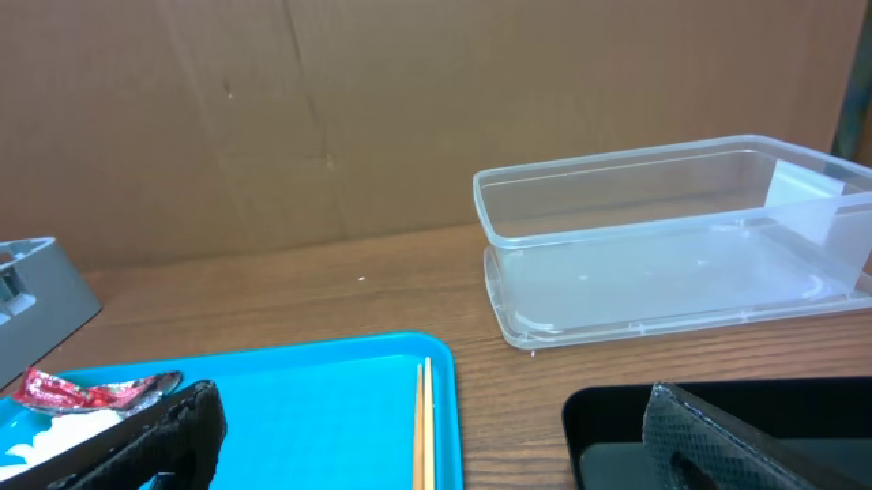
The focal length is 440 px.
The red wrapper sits 36.9 cm from the camera.
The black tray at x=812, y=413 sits 25.6 cm from the camera.
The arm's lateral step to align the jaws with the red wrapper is 32.4 cm left.
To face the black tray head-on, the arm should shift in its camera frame down.
